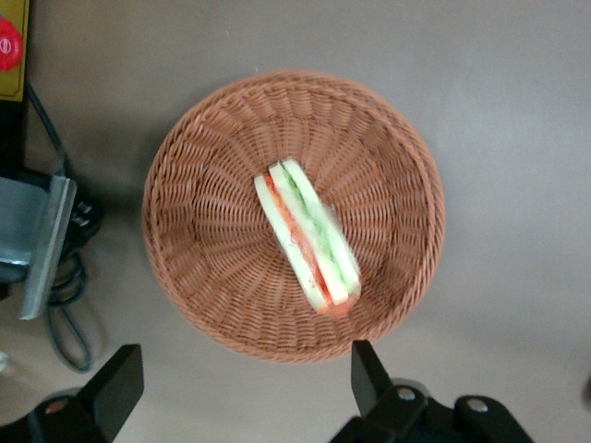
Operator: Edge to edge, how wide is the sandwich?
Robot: 53 millimetres
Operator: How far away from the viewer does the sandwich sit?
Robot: 308 millimetres
